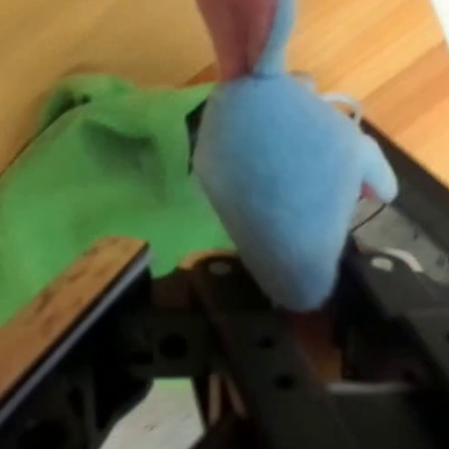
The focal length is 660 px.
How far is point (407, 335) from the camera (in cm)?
10.0
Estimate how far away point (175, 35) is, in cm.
23.7
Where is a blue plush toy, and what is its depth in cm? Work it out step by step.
Pixel: (286, 160)
Edges: (195, 170), (325, 101)
Span in pixels = √((325 − 195)² + (170 − 101)²) = 147 px
Physical span ≈ 2.9 cm
Distance from the camera = focal length × physical span / span in pixels = 660 × 2.9 / 147 = 13.0 cm
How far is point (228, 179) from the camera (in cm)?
12.5
